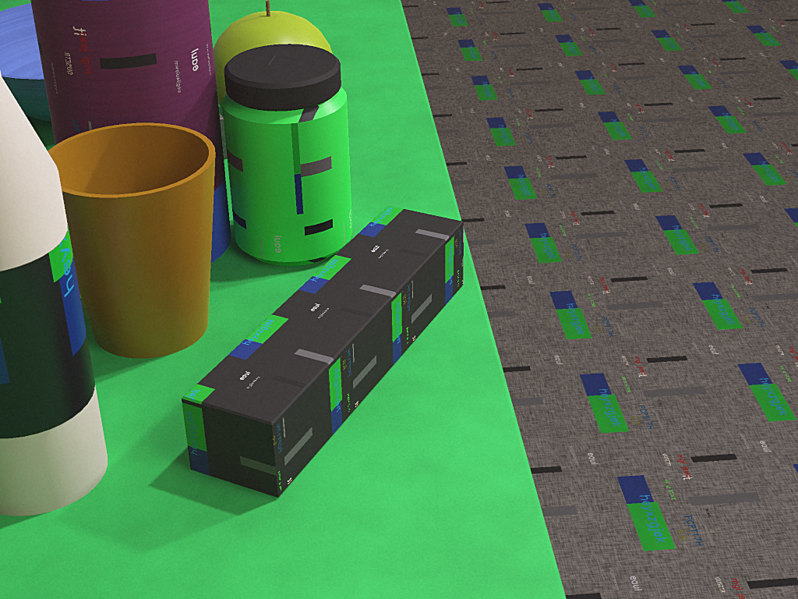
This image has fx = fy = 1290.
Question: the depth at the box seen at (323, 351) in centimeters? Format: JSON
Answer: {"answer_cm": 56.0}

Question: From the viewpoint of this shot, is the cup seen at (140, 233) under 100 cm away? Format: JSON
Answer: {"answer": true}

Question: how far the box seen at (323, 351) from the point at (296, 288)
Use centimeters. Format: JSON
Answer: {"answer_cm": 12.7}

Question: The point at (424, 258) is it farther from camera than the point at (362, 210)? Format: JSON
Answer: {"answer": false}

